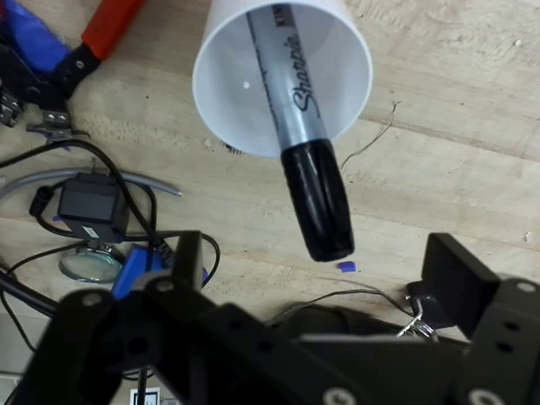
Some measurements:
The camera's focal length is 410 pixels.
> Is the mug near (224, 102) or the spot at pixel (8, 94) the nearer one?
the mug near (224, 102)
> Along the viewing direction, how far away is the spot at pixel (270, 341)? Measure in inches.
3.4 in
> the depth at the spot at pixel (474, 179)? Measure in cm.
33.3 cm
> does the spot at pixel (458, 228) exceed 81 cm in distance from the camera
no
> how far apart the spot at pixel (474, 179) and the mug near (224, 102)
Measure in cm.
24.2 cm
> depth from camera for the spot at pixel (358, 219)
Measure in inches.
14.4 in
